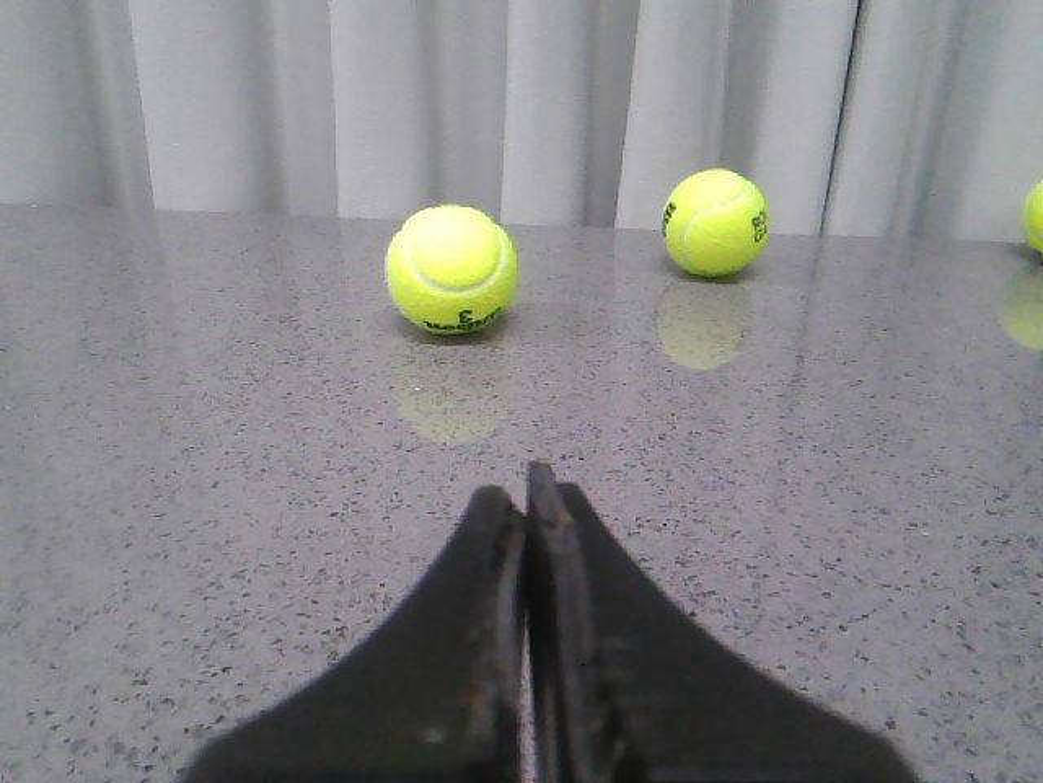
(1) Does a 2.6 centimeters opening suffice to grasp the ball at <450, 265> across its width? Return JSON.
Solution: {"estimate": false}
